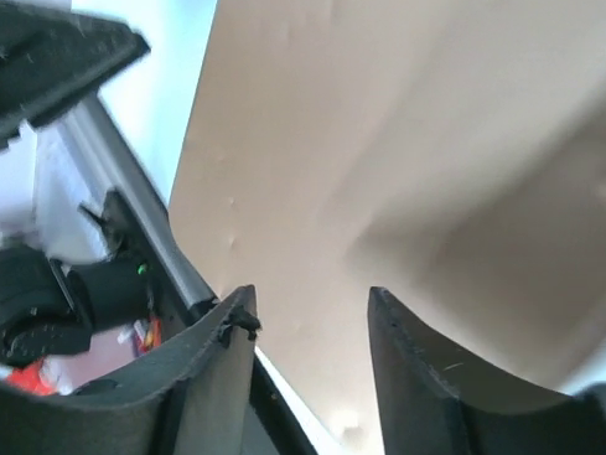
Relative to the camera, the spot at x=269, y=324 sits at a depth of twenty-one centimetres.
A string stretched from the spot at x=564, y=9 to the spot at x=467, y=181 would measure five centimetres.
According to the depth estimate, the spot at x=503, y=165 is thirteen centimetres from the camera.
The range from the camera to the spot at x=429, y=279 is fifteen centimetres.
